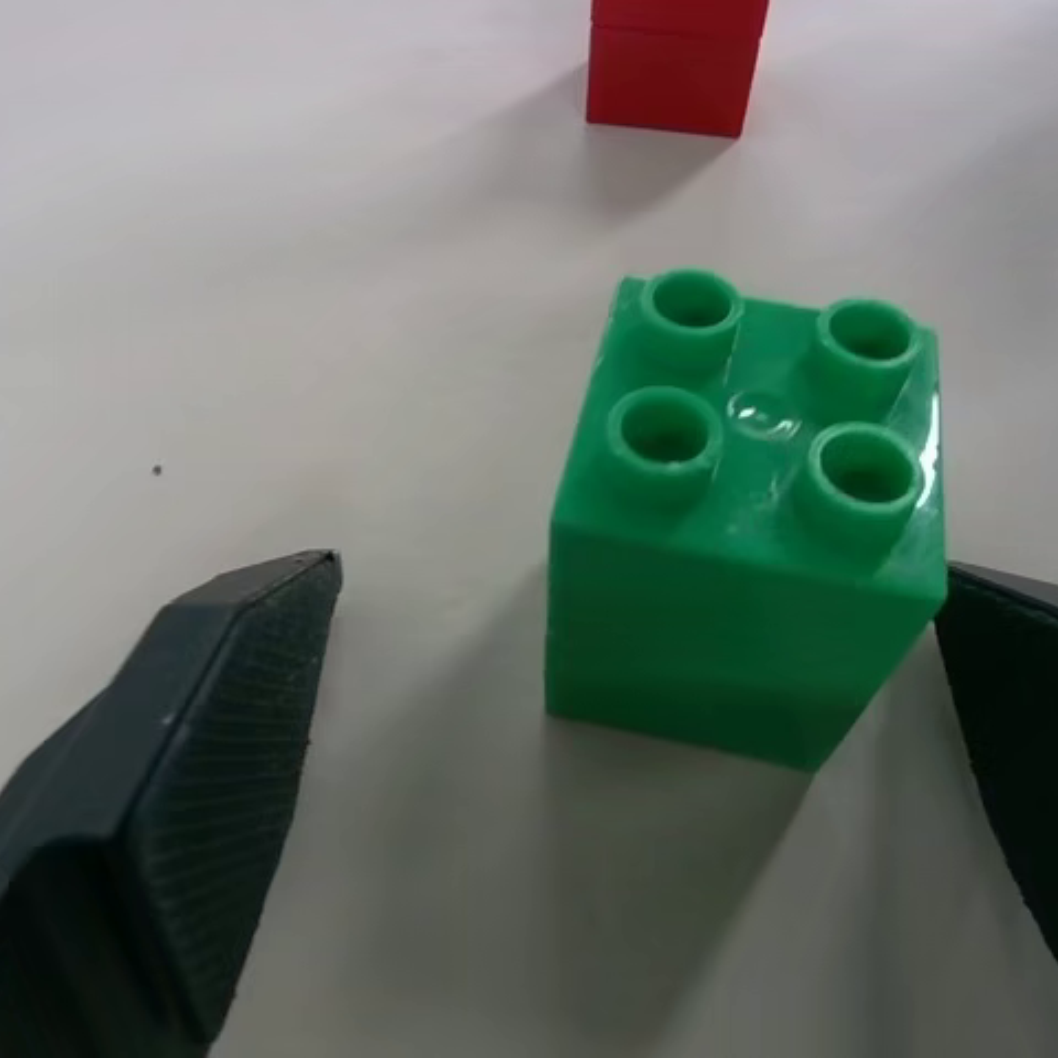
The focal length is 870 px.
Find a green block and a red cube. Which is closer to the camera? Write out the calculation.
Green block: at (746, 541), depth ≈ 7.2 cm
Red cube: at (649, 78), depth ≈ 16.9 cm
Depths: 7.2 < 16.9
Closer: green block
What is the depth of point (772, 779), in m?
0.097
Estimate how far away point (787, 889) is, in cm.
9.0
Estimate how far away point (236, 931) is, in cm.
6.9
